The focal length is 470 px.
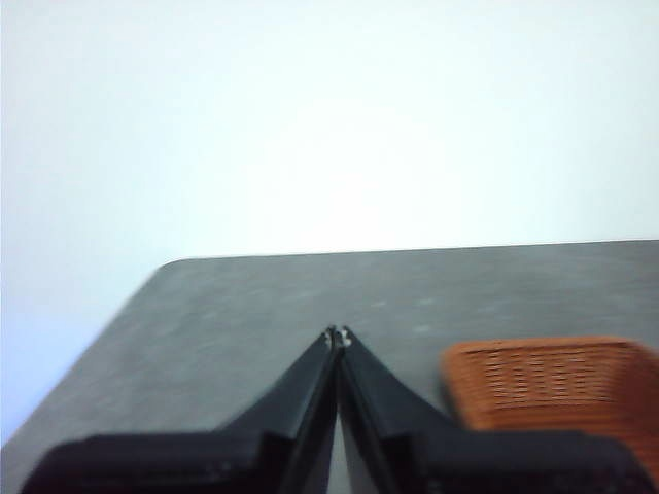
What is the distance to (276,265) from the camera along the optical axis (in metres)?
0.794

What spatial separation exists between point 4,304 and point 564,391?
892 millimetres

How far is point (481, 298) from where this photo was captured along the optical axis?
65.7cm

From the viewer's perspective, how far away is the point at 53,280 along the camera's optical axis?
2.690 ft

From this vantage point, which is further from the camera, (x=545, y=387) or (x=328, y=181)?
(x=328, y=181)

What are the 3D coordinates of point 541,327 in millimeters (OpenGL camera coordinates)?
(253, -99, -582)

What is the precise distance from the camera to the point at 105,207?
778 mm

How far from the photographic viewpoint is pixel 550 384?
444 mm

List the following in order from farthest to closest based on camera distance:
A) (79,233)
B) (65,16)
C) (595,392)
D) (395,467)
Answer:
1. (79,233)
2. (65,16)
3. (595,392)
4. (395,467)

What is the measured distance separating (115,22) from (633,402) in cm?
79.6

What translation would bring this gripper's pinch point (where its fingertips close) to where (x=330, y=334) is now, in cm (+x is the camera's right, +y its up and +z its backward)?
(-0.3, 0.6, -0.1)

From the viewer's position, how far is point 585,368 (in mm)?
445

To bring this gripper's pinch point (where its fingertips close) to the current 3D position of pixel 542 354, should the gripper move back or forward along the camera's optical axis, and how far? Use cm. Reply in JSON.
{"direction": "forward", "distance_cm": 32.1}

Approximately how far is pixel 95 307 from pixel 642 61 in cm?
100.5

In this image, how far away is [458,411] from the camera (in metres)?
0.452

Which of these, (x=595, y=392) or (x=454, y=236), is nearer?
(x=595, y=392)

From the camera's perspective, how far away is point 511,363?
44.4 centimetres

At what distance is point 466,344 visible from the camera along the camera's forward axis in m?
0.448

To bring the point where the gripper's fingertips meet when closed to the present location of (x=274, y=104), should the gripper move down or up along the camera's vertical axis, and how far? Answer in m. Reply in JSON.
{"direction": "up", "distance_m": 0.255}

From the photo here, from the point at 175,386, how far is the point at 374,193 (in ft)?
1.473

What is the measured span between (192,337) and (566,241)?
65.9cm

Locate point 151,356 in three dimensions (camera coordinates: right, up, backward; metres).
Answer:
(-0.219, -0.129, -0.554)

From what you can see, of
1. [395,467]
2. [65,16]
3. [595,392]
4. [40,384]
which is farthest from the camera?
[40,384]

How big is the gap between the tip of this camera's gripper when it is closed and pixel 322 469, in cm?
2.7

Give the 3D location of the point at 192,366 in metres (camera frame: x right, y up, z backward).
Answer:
(-0.165, -0.135, -0.532)

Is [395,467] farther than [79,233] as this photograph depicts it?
No

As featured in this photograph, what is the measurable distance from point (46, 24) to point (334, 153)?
45.9 cm
